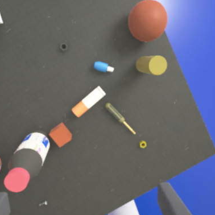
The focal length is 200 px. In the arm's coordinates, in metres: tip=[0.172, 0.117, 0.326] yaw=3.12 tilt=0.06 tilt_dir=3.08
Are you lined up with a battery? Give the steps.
Battery: pixel (88, 101)
Where the gripper would land: (83, 100)
Offset right in the image ≈ 0.009 m
Offset up in the image ≈ -0.002 m
Image right, in the arm's axes = (cos(yaw), sin(yaw)) = (cos(3.12), sin(3.12)) = (-1.000, 0.022)
Image up, in the arm's axes = (-sin(yaw), cos(yaw)) = (-0.022, -1.000)
Move = offset right × image right + offset up × image up = 0.009 × (-1.000, 0.022) + (-0.002) × (-0.022, -1.000) = (-0.009, 0.002) m
Target = tip + move = (0.172, 0.117) + (-0.009, 0.002) = (0.163, 0.119) m
Length of the move = √((-0.009)² + 0.002²) = 0.009 m
Lined up (within 0.02 m)? 0.009 < 0.02, so yes
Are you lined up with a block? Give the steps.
Block: pixel (60, 135)
Where the gripper would land: (83, 100)
Offset right in the image ≈ -0.049 m
Offset up in the image ≈ -0.063 m
Image right, in the arm's axes = (cos(yaw), sin(yaw)) = (cos(3.12), sin(3.12)) = (-1.000, 0.022)
Image up, in the arm's axes = (-sin(yaw), cos(yaw)) = (-0.022, -1.000)
Move = offset right × image right + offset up × image up = -0.049 × (-1.000, 0.022) + (-0.063) × (-0.022, -1.000) = (0.050, 0.062) m
Target = tip + move = (0.172, 0.117) + (0.050, 0.062) = (0.222, 0.179) m
Length of the move = √(0.050² + 0.062²) = 0.080 m
Lined up (within 0.02 m)? 0.080 ≥ 0.02, so no
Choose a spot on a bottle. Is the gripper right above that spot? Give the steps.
Bottle: pixel (27, 160)
Where the gripper would land: (83, 100)
Offset right in the image ≈ -0.089 m
Offset up in the image ≈ -0.068 m
Image right, in the arm's axes = (cos(yaw), sin(yaw)) = (cos(3.12), sin(3.12)) = (-1.000, 0.022)
Image up, in the arm's axes = (-sin(yaw), cos(yaw)) = (-0.022, -1.000)
Move = offset right × image right + offset up × image up = -0.089 × (-1.000, 0.022) + (-0.068) × (-0.022, -1.000) = (0.090, 0.066) m
Target = tip + move = (0.172, 0.117) + (0.090, 0.066) = (0.262, 0.183) m
Length of the move = √(0.090² + 0.066²) = 0.112 m
Lined up (within 0.02 m)? 0.112 ≥ 0.02, so no
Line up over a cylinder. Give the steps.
Cylinder: pixel (152, 65)
Where the gripper would land: (83, 100)
Offset right in the image ≈ 0.113 m
Offset up in the image ≈ 0.063 m
Image right, in the arm's axes = (cos(yaw), sin(yaw)) = (cos(3.12), sin(3.12)) = (-1.000, 0.022)
Image up, in the arm's axes = (-sin(yaw), cos(yaw)) = (-0.022, -1.000)
Move = offset right × image right + offset up × image up = 0.113 × (-1.000, 0.022) + 0.063 × (-0.022, -1.000) = (-0.114, -0.061) m
Target = tip + move = (0.172, 0.117) + (-0.114, -0.061) = (0.058, 0.056) m
Length of the move = √((-0.114)² + (-0.061)²) = 0.129 m
Lined up before moving (within 0.02 m)? 0.129 ≥ 0.02, so no
